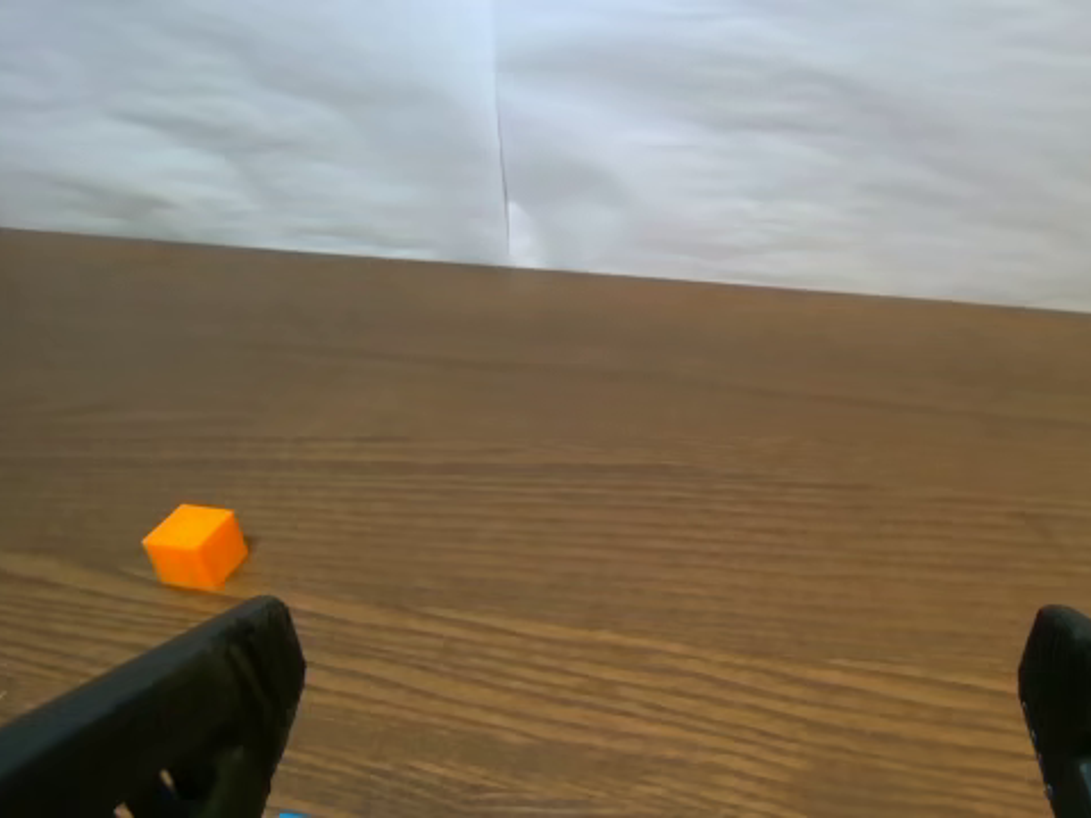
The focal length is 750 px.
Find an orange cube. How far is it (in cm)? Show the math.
Location: (194, 544)
Edges: (165, 580), (232, 512)
Span in pixels = sqrt((232 - 165)^2 + (580 - 512)^2) = 95 px
Physical span: about 4.1 cm
Distance from the camera = focal length * physical span / span in pixels = 750 * 4.1 / 95 = 32.4 cm
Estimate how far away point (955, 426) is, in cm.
45.6
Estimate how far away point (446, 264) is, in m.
0.659
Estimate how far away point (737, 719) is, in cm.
28.1
